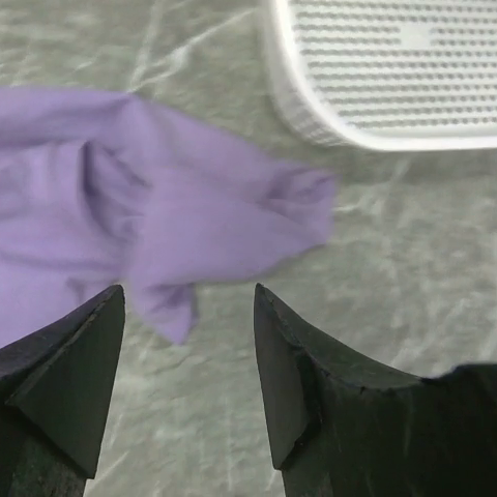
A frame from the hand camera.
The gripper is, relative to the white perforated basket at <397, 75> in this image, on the left.
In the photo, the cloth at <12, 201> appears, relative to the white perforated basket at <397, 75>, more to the left.
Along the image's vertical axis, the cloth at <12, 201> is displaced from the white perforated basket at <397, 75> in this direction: down.
